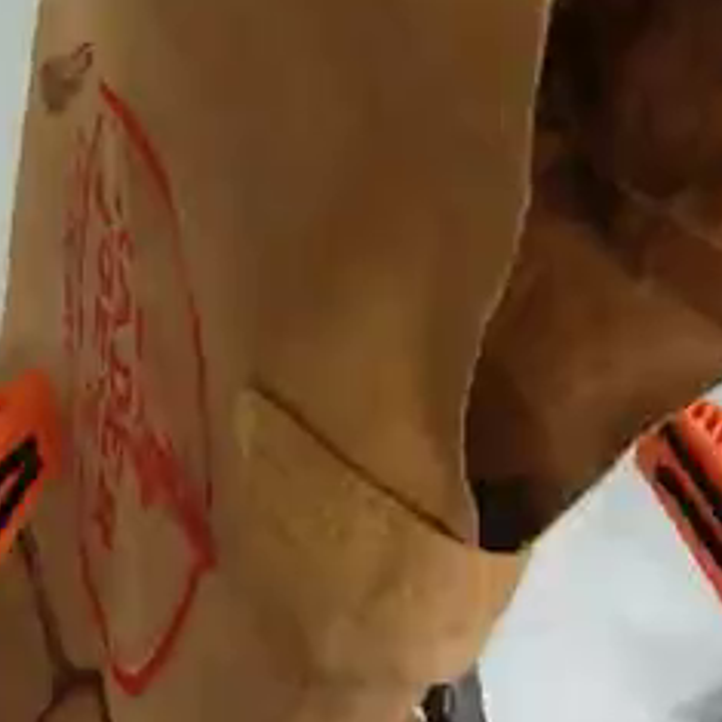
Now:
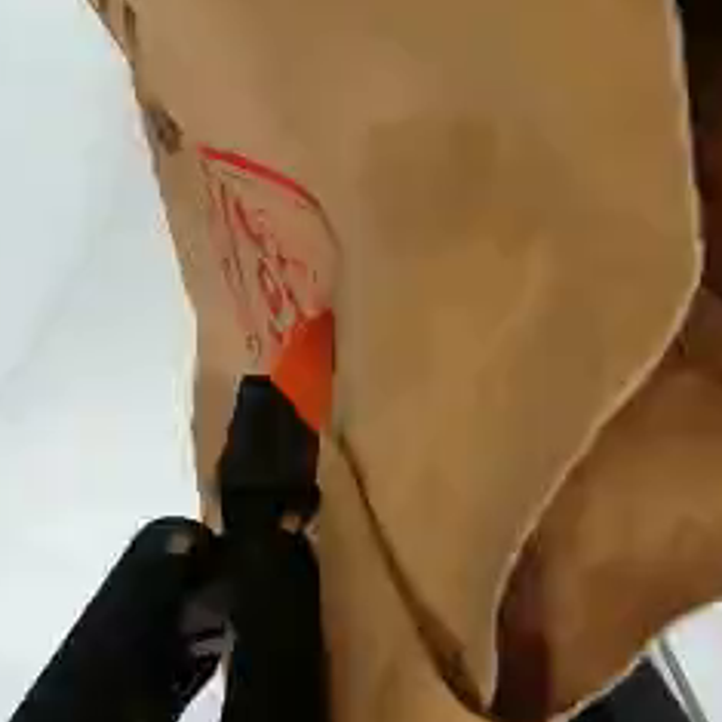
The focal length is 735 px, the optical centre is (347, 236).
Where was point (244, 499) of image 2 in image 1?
moved
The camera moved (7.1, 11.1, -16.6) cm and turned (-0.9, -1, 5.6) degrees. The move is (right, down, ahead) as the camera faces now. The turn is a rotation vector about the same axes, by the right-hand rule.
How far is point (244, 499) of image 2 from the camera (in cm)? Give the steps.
Match in image 1: it moved, so can't triangulate
Estimated depth: about 12.3 cm
